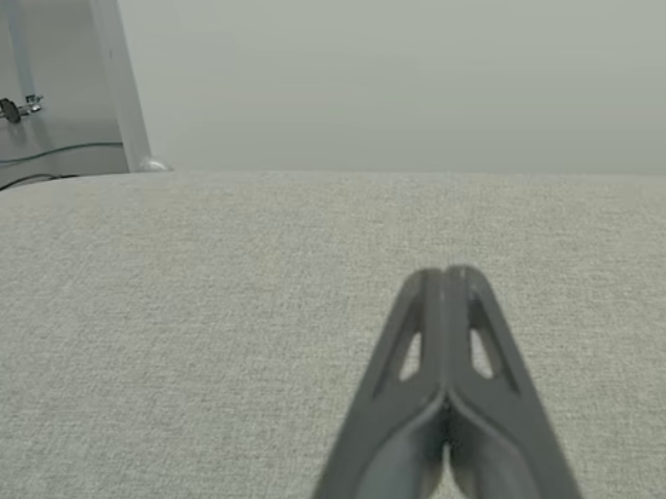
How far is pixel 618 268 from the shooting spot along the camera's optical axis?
1.123ft

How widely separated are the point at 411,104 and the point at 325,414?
46.1cm

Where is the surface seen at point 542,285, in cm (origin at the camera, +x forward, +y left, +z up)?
(33.4, -10.4, -1.7)

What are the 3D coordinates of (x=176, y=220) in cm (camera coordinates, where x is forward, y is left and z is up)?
(42.9, 9.2, 1.8)

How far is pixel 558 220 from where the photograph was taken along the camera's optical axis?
0.391 meters

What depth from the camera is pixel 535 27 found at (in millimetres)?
614

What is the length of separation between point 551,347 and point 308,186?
219 millimetres

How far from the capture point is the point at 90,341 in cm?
33.7

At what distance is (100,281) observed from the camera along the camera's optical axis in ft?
1.239

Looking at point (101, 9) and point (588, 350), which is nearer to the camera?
point (588, 350)

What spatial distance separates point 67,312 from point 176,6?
16.39 inches

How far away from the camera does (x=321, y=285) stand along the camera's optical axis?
1.154ft

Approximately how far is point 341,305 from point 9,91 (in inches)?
65.14

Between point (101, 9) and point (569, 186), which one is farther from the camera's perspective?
point (101, 9)

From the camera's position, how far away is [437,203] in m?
0.422

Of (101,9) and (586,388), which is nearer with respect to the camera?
(586,388)

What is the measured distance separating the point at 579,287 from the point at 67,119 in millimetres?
1484

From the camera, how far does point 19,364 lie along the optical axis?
330mm

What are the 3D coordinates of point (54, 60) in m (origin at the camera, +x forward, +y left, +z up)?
(1.964, 0.743, 0.515)

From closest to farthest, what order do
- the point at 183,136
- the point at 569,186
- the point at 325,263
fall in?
the point at 325,263, the point at 569,186, the point at 183,136

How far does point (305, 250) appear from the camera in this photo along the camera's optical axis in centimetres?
38.2

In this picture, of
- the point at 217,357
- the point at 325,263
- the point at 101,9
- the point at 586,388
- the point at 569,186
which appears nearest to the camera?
the point at 586,388

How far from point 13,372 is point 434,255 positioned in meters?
0.204
